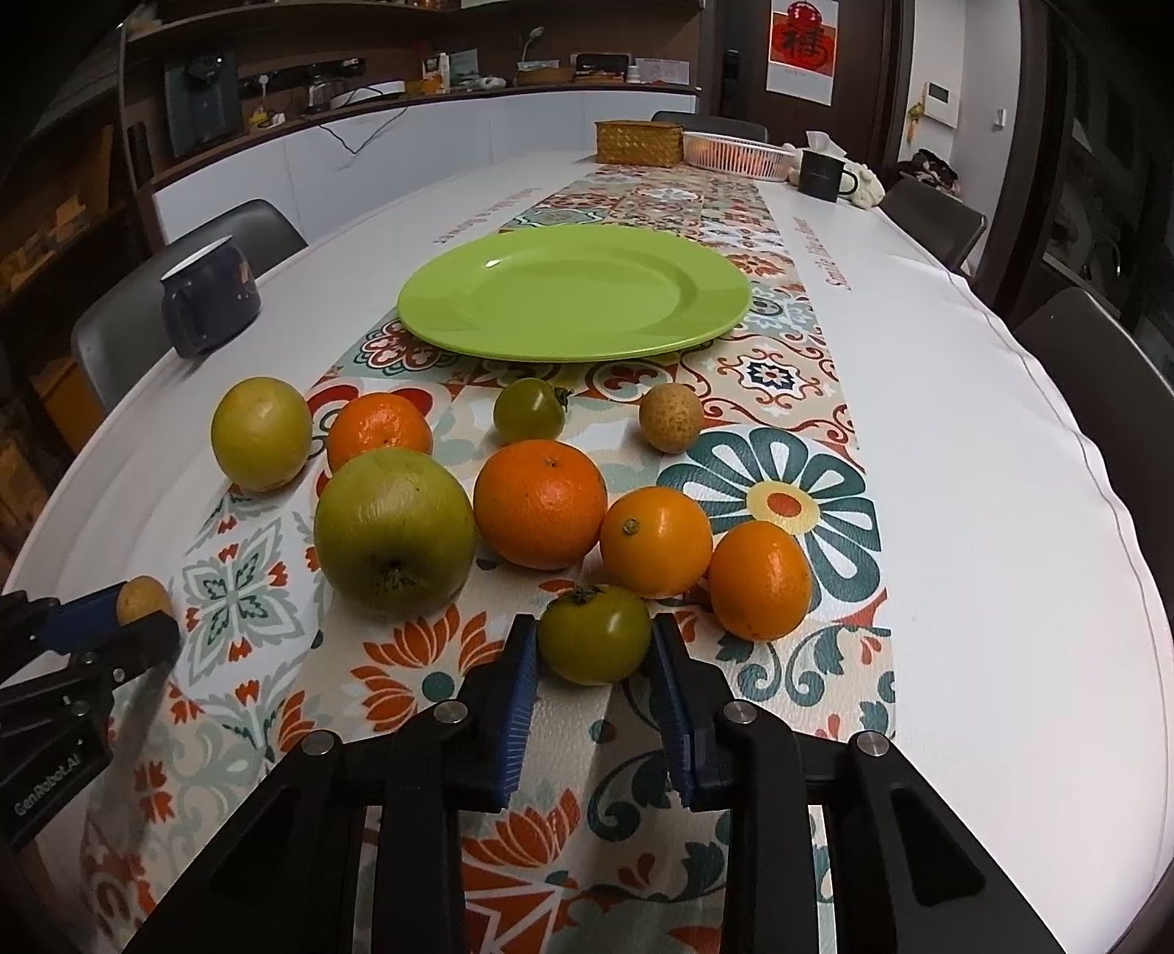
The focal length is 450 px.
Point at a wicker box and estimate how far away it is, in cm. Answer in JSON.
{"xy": [639, 141], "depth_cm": 66.9}
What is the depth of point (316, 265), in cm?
37.8
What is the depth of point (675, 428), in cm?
16.4
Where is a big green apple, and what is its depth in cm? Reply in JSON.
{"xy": [395, 530], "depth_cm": 10.5}
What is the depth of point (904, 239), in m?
0.527
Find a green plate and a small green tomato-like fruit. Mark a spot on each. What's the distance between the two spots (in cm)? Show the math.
Green plate: at (573, 294), depth ≈ 26.3 cm
Small green tomato-like fruit: at (595, 639), depth ≈ 10.3 cm
Gap across the image ≈ 16.4 cm
Depth gap = 26.3 - 10.3 = 16.0 cm
Distance = √(gap across the image² + depth gap²) = √(16.4² + 16.0²) = 22.9 cm
